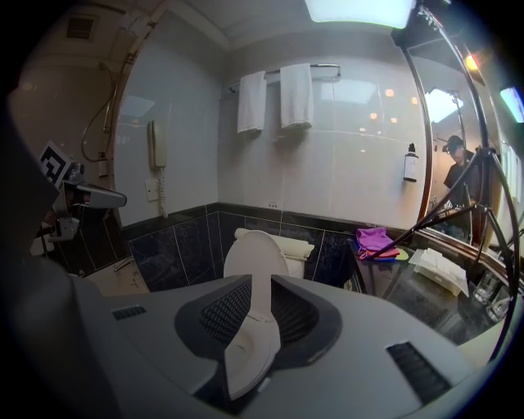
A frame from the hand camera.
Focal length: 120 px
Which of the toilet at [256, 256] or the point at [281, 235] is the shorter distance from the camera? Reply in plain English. The toilet at [256, 256], by the look of it.
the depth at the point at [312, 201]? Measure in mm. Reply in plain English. Approximately 570 millimetres.
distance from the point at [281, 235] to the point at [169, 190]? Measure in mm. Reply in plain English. Somewhere around 630 millimetres.
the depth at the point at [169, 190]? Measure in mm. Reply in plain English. About 508 millimetres.
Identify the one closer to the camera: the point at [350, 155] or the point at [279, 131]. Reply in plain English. The point at [350, 155] is the nearer one.
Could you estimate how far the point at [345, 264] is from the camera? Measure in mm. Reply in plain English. 501 millimetres or so.
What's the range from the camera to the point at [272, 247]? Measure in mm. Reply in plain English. The camera is 501 millimetres from the point at [272, 247].
